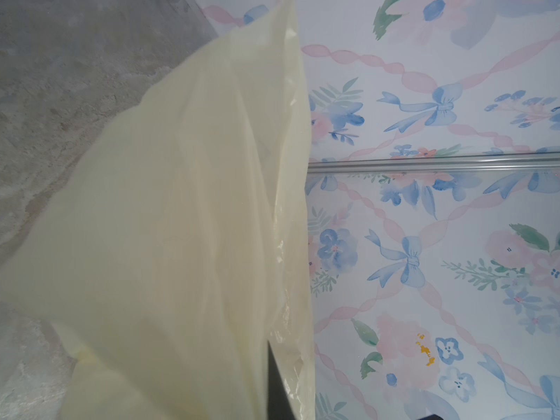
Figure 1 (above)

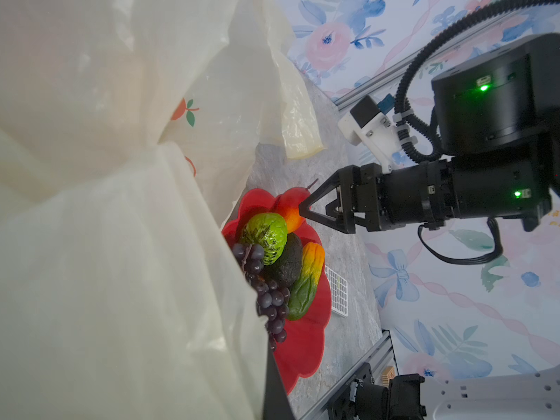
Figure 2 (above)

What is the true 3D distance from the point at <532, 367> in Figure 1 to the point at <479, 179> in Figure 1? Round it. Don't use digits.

forty-six centimetres

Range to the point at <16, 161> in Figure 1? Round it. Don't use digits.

eighteen centimetres

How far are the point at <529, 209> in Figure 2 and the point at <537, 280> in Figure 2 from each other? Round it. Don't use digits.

fifty-five centimetres

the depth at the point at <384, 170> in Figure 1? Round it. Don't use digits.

eighty-three centimetres

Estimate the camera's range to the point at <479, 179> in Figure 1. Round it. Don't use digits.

seventy-five centimetres

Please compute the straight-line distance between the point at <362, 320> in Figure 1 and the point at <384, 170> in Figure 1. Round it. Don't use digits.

forty-seven centimetres

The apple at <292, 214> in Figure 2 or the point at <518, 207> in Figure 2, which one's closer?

the point at <518, 207> in Figure 2

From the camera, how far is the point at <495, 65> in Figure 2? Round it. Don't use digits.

eighteen centimetres

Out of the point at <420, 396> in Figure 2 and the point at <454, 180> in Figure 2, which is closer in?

the point at <454, 180> in Figure 2

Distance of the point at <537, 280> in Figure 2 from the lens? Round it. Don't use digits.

fifty-eight centimetres

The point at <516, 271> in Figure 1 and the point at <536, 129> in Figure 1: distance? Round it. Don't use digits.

thirty-three centimetres

